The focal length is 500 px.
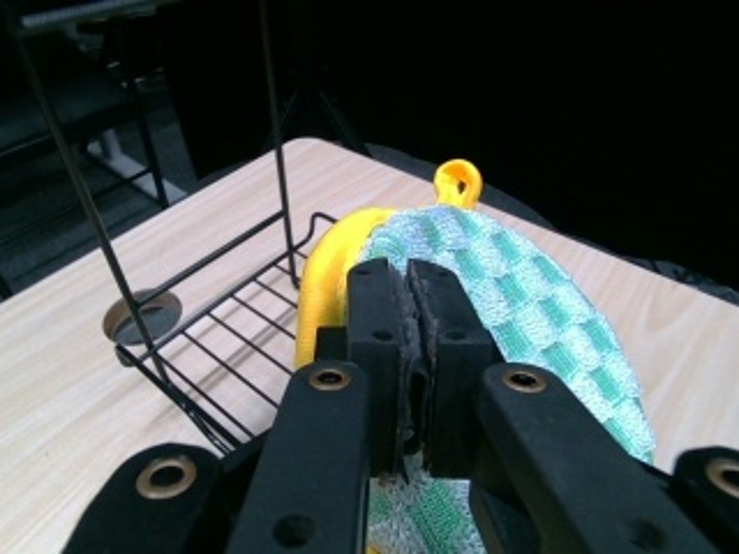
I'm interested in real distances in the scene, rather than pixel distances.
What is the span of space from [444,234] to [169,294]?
0.251m

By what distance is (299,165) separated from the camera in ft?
1.483

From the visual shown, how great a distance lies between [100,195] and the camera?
1.474 m

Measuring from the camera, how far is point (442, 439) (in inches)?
3.23

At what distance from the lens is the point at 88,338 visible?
30.6 cm

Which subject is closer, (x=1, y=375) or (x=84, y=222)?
(x=1, y=375)

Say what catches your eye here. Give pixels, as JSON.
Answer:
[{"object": "yellow plate", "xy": [333, 271]}]

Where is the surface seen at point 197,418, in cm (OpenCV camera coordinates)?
(-9.2, 7.6, 26.4)

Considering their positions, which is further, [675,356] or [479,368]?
[675,356]

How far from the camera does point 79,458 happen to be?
24.9 cm

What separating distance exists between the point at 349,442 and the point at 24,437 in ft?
0.898

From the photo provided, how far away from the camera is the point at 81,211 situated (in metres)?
1.417

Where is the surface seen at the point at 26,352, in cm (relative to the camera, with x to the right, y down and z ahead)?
(-20.8, 4.6, 29.7)

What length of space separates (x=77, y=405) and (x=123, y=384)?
2.5 centimetres

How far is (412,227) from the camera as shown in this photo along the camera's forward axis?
0.135 metres

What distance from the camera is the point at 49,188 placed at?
4.937 ft

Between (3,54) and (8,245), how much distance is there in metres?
0.514

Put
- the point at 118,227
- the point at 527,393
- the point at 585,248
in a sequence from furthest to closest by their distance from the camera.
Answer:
the point at 118,227
the point at 585,248
the point at 527,393
